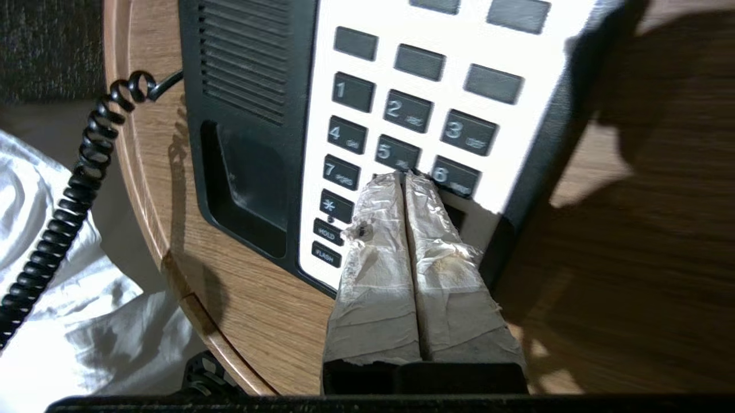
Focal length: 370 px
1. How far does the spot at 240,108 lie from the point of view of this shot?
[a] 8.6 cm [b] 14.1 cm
[b]
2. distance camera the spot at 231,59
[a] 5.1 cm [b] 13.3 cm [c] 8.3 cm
[b]
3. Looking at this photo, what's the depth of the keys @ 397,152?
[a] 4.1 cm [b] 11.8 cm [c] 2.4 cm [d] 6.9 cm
[b]
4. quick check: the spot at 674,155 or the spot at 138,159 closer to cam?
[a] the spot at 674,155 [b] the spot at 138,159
[a]
